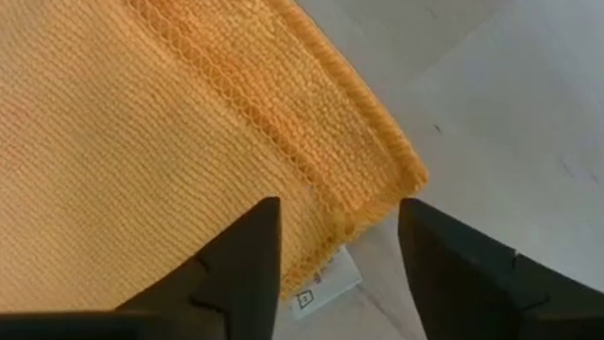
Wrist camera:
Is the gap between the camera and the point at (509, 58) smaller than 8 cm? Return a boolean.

False

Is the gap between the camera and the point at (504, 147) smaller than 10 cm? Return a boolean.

False

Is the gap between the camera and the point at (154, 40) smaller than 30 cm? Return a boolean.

True

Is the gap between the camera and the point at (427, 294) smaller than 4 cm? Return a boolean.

False

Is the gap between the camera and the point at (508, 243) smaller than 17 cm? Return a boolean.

True

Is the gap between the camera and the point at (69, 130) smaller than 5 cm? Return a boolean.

False

